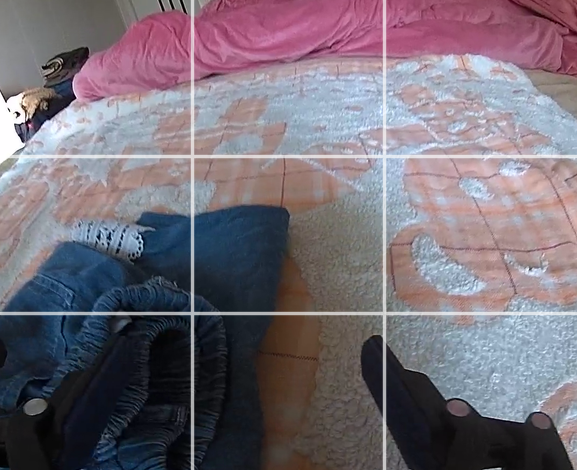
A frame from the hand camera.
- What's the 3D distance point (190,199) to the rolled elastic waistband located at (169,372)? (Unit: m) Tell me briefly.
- It's about 0.183m.
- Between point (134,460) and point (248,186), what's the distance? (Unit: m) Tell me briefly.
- They're about 0.222m apart.
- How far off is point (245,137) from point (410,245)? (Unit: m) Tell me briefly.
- Roughly 0.226m in a straight line.
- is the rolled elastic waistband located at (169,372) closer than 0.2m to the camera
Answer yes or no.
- yes
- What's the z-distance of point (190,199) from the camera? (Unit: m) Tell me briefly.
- The camera is 0.278m from point (190,199).
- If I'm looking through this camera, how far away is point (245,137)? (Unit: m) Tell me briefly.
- Its depth is about 0.349m.
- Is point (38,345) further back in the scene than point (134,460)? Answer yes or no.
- yes
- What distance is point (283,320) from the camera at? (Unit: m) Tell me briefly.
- I'd say 0.175m.
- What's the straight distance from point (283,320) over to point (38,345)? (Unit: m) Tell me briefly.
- I'd say 0.138m.
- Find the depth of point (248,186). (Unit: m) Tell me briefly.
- It's about 0.274m away.
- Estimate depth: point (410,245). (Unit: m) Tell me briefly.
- I'd say 0.196m.
